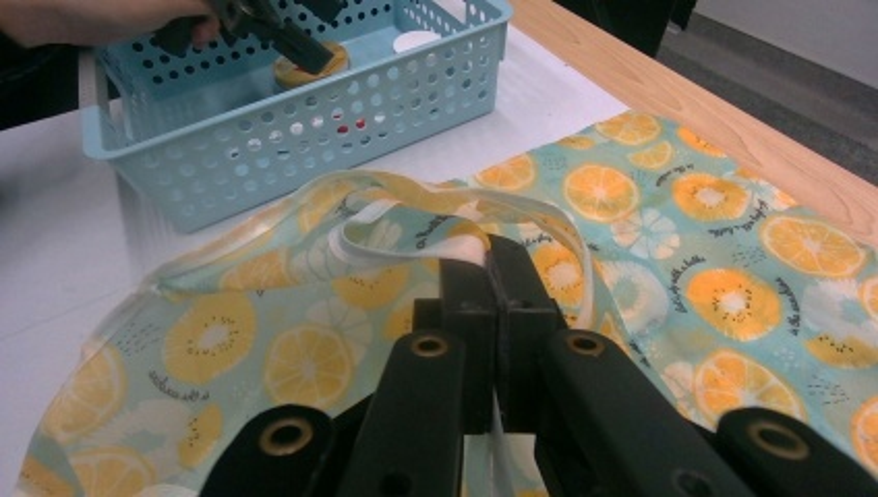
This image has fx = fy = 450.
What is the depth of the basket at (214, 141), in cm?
29.1
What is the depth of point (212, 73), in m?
0.437
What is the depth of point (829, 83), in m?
1.316
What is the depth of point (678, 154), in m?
0.325
